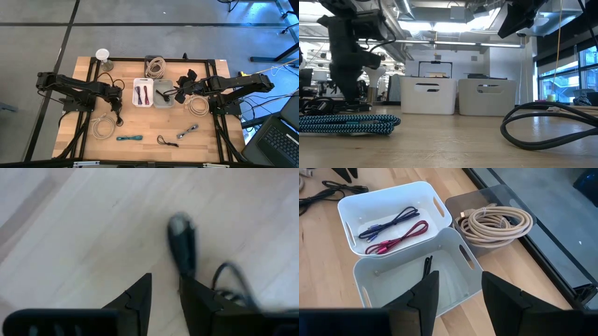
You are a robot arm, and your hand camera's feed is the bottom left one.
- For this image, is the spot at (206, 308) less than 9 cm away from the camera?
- yes
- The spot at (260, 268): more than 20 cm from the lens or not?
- no
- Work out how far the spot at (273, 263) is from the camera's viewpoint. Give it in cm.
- ~13.6 cm
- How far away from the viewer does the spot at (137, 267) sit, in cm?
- ~12.8 cm
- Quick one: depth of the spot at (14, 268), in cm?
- ~12.0 cm
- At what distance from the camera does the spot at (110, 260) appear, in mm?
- ~125 mm
